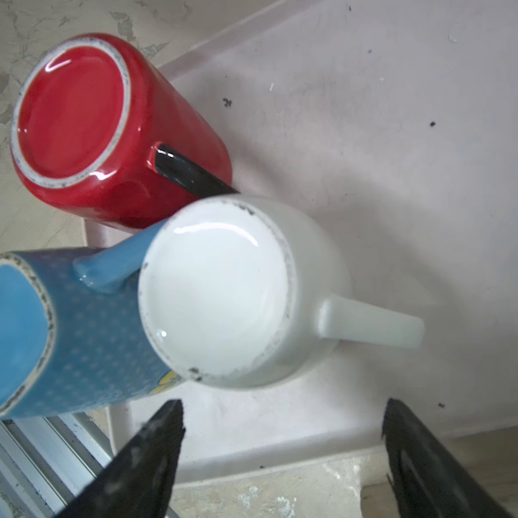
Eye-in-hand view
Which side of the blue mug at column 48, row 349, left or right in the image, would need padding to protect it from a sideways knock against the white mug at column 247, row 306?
Right.

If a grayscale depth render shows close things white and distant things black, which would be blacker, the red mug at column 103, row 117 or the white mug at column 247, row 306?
The red mug.

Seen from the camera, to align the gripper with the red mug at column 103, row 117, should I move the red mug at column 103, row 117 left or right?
Right.

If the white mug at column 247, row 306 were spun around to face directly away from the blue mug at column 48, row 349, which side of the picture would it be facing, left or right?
Right.

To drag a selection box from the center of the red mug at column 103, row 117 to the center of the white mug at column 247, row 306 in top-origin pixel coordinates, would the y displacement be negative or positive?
Positive.

